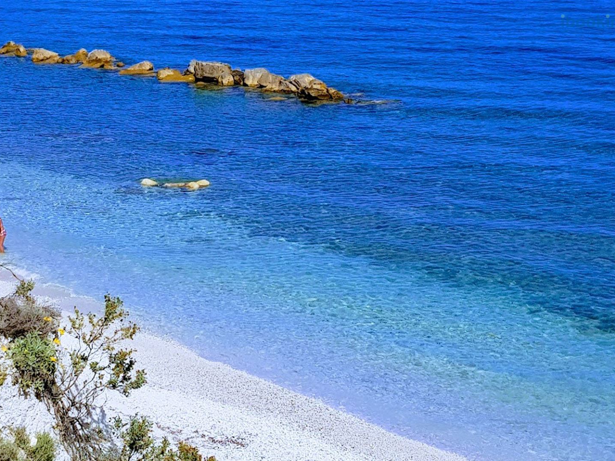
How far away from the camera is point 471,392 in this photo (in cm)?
2326

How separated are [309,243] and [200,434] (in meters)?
15.3

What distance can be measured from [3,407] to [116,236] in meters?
19.0

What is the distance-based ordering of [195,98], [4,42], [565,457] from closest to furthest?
[565,457]
[195,98]
[4,42]

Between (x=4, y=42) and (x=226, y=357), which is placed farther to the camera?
(x=4, y=42)

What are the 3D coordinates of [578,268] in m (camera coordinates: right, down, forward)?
(10.92, 1.54, 31.39)

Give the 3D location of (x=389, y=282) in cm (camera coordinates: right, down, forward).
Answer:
(316, 202, 3017)

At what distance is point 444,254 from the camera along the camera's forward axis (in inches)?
1283

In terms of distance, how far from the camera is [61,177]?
40.8 metres

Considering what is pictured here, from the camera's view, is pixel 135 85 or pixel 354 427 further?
pixel 135 85

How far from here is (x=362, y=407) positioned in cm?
2247

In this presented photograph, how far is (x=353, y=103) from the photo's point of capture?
55.2 metres

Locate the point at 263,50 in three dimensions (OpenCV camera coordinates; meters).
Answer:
(-3.94, -16.07, 69.50)

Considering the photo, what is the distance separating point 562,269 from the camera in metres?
31.3

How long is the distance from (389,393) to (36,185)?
943 inches

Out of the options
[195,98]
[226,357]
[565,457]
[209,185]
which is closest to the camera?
[565,457]

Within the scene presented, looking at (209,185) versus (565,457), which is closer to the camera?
(565,457)

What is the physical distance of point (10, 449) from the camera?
14.1 meters

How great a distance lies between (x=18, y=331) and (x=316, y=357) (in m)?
10.7

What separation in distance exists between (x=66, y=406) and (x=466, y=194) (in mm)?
27049

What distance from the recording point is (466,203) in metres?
37.9

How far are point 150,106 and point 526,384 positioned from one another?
126 feet

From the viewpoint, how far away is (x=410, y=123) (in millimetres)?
50493
